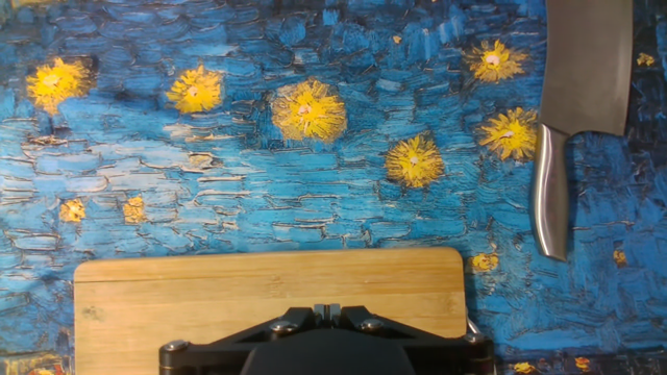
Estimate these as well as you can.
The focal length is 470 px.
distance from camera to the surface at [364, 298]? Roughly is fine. Around 41 cm.
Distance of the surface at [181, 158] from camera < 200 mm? No
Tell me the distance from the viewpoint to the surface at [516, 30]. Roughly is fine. Somewhere near 44 cm.
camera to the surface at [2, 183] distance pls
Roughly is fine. It's roughly 42 cm from the lens.
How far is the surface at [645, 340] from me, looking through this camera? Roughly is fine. I'd estimate 43 cm.
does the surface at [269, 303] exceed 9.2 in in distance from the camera Yes
